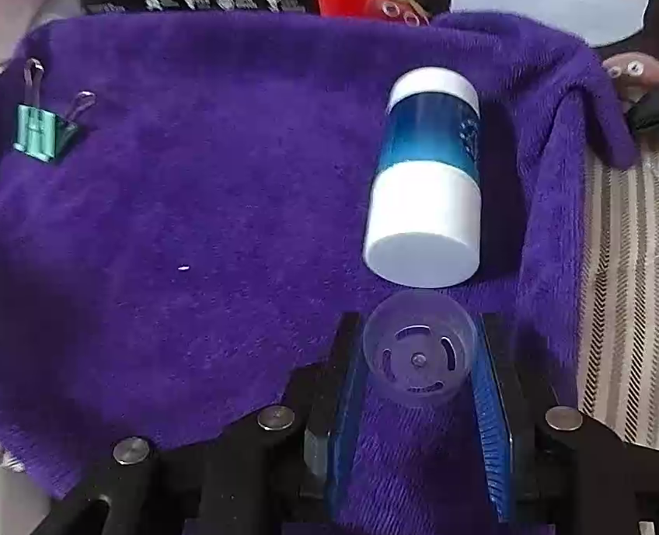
Compared with point (513, 101), is point (613, 394) farther from the camera?
[A] Yes
[B] No
-> [B] No
Tell me which of point (629, 102) and point (452, 253) sits nearer to the lens.
[A] point (452, 253)
[B] point (629, 102)
-> [A] point (452, 253)
What's the camera depth reading for point (532, 141)?
[A] 0.049 metres
[B] 0.027 metres
[C] 0.165 metres
[D] 0.090 metres
-> [C] 0.165 metres
Depth estimate for point (106, 210), please.
[A] 0.202 metres
[B] 0.768 metres
[C] 0.394 metres
-> [A] 0.202 metres
Please compute the straight-line distance between point (629, 102) and point (613, 394).
[A] 0.136 metres
[B] 0.267 metres
[C] 0.191 metres
-> [A] 0.136 metres
Give me the depth of point (58, 425).
[A] 0.155 metres
[B] 0.249 metres
-> [A] 0.155 metres
